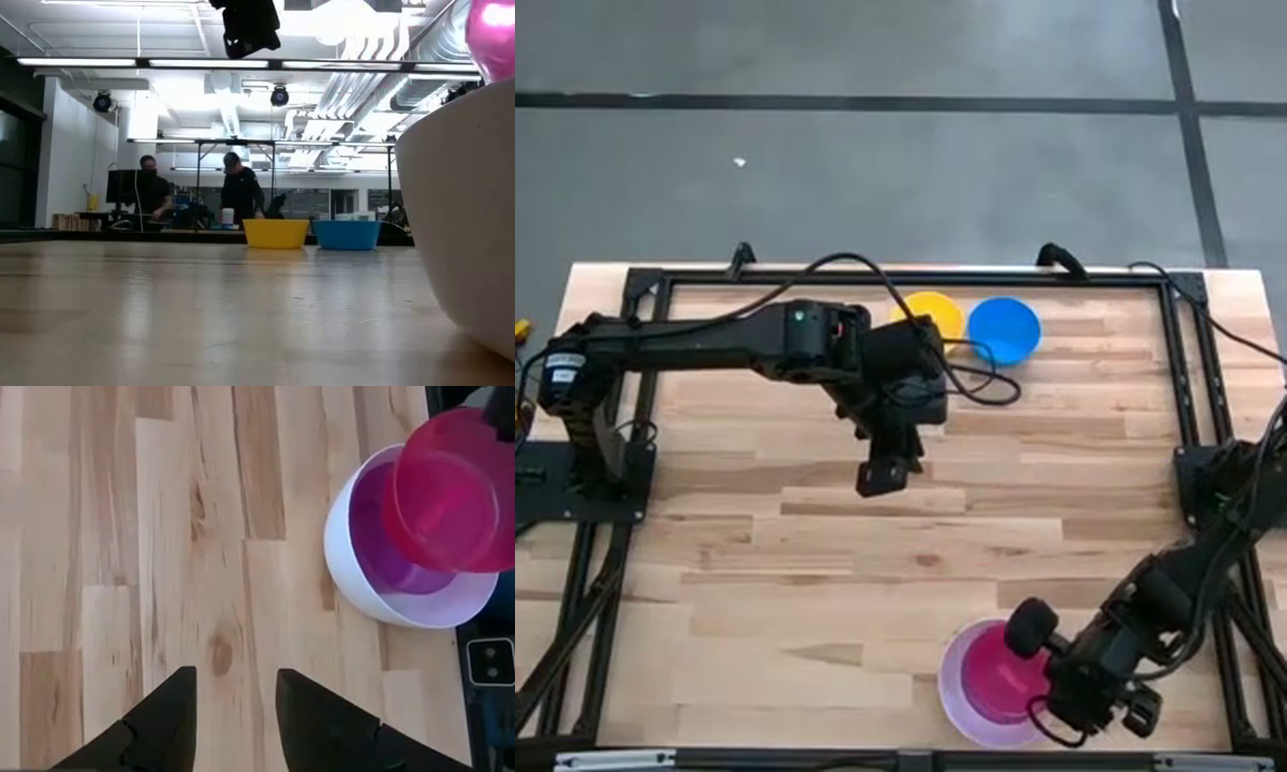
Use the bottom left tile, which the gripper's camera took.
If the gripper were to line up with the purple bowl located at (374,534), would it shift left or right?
right
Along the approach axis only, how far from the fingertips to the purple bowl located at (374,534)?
approx. 295 mm
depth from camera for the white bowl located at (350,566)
approx. 331 mm
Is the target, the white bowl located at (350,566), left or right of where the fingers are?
right
